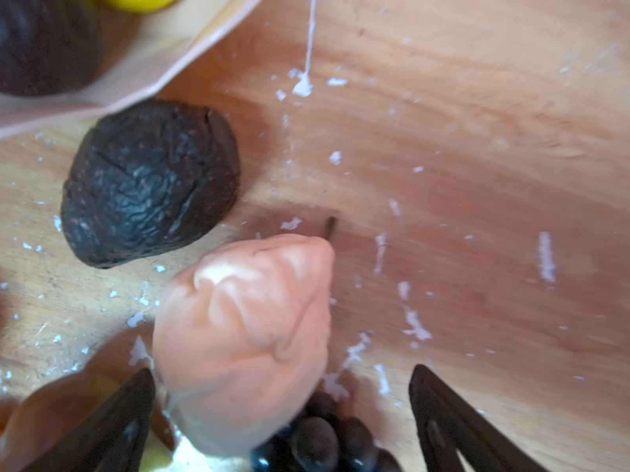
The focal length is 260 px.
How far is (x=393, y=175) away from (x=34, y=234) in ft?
0.660

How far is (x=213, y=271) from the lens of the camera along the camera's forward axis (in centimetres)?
9.7

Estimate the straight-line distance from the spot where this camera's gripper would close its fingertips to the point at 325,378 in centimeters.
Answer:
6.0

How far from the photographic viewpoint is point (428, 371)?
96 millimetres

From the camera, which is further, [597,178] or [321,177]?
[597,178]

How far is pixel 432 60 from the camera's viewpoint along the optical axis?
17.4 centimetres

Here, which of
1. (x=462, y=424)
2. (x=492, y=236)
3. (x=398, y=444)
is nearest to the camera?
(x=462, y=424)

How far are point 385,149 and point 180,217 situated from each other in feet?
0.403

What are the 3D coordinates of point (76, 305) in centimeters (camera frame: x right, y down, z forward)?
(-12.5, 3.4, 12.5)

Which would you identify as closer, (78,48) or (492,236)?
(78,48)

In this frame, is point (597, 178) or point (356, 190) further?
point (597, 178)

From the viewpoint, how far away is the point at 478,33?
182mm

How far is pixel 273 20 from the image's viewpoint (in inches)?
6.15

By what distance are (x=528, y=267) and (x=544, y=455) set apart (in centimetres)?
9.9

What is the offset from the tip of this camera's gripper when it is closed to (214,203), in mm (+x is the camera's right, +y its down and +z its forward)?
(-30, -61, 7)

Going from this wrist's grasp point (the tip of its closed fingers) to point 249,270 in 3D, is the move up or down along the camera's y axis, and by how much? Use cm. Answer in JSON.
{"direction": "up", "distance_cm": 3.6}

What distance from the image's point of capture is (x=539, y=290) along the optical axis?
176 mm

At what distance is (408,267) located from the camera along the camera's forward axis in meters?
0.162

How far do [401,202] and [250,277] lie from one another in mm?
105

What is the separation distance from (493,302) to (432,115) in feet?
0.363

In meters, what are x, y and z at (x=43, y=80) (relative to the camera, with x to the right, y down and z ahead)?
(-0.106, -0.057, 0.090)

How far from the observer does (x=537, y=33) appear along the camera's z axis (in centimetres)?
19.0

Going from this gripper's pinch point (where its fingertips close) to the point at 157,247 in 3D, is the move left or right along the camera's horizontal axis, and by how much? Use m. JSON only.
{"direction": "left", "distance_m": 0.053}

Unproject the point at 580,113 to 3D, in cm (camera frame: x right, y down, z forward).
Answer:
(17.0, -7.4, 19.1)

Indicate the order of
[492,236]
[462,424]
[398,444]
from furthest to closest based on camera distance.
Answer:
1. [492,236]
2. [398,444]
3. [462,424]

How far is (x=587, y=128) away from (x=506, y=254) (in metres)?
0.098

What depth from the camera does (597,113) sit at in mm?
194
